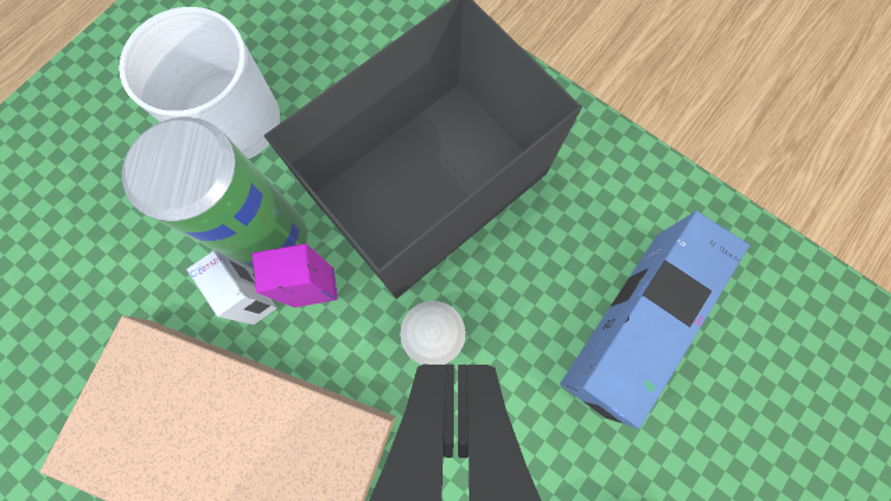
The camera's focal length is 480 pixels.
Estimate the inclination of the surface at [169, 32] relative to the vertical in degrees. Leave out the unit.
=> 2
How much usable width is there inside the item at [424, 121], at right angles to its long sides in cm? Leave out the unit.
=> 10.0
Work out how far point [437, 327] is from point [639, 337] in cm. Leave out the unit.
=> 11.9
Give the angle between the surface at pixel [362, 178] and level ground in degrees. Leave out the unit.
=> 0
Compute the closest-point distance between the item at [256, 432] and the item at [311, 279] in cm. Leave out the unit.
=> 4.3
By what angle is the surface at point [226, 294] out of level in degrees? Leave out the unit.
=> 0
